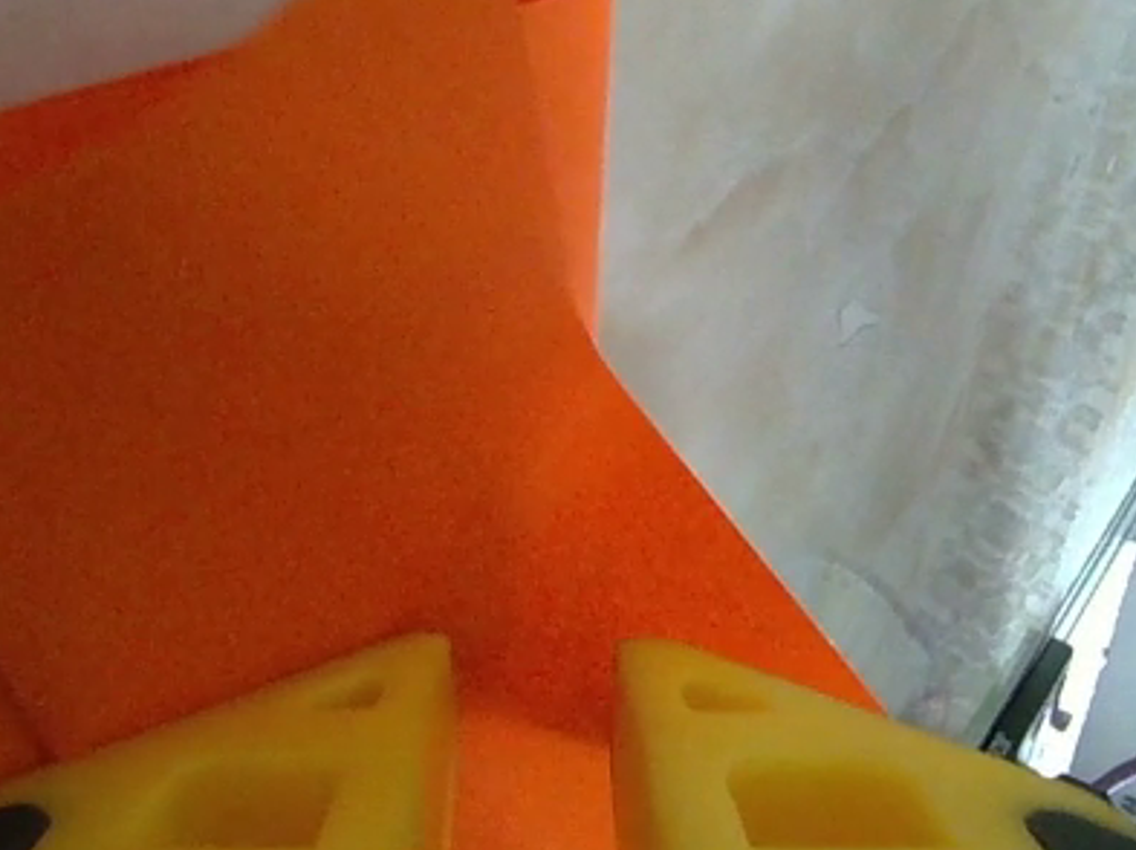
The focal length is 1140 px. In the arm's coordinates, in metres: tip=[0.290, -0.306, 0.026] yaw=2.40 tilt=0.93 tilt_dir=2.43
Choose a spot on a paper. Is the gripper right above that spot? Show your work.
Paper: pixel (255, 388)
Where the gripper would land: (505, 679)
Offset right in the image ≈ -0.018 m
Offset up in the image ≈ 0.034 m
Image right, in the arm's axes = (cos(yaw), sin(yaw)) = (cos(2.40), sin(2.40)) = (-0.737, 0.675)
Image up, in the arm's axes = (-sin(yaw), cos(yaw)) = (-0.675, -0.737)
Move = offset right × image right + offset up × image up = -0.018 × (-0.737, 0.675) + 0.034 × (-0.675, -0.737) = (-0.010, -0.037) m
Goal = tip + move = (0.290, -0.306) + (-0.010, -0.037) = (0.280, -0.343) m
Length of the move = √((-0.010)² + (-0.037)²) = 0.038 m
Lined up (within 0.02 m)? 0.038 ≥ 0.02, so no
